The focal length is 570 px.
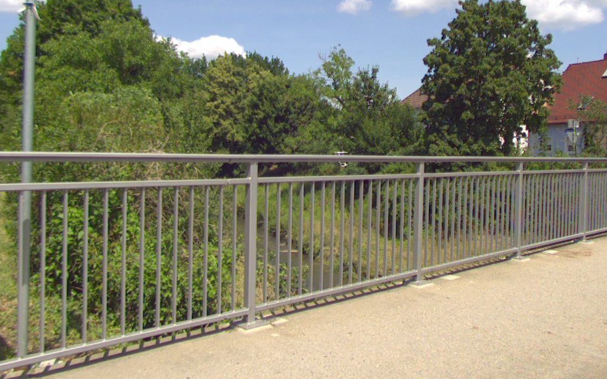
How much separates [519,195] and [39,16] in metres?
6.11

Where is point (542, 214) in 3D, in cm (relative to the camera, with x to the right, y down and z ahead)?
(330, 32, 787)

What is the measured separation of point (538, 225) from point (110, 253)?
5640 mm

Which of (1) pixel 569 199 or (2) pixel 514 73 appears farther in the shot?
(2) pixel 514 73

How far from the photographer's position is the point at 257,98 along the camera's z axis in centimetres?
7017

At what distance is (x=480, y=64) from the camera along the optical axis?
32.1m

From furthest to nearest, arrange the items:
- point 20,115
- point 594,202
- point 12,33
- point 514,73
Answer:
point 12,33 → point 514,73 → point 20,115 → point 594,202

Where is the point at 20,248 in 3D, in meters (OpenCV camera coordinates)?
(-3.56, 0.71, 7.13)

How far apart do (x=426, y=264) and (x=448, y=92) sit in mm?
14740

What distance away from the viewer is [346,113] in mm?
47575

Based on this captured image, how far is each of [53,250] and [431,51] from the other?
1311 inches

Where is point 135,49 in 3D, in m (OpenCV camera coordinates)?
(-10.40, -8.34, 34.68)

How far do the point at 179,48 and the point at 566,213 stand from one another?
30.4 meters

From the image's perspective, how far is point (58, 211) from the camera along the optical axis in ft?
20.6

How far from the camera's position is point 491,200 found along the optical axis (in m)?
6.95

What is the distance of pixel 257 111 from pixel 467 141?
1573 inches

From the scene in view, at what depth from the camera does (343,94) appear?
50.6 meters

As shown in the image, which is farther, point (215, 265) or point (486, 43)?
point (486, 43)

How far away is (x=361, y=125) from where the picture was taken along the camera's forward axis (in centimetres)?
4594

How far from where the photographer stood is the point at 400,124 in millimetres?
42804

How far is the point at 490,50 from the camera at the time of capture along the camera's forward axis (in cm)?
3354

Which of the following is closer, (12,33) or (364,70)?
(364,70)

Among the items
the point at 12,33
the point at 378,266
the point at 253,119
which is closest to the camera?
the point at 378,266
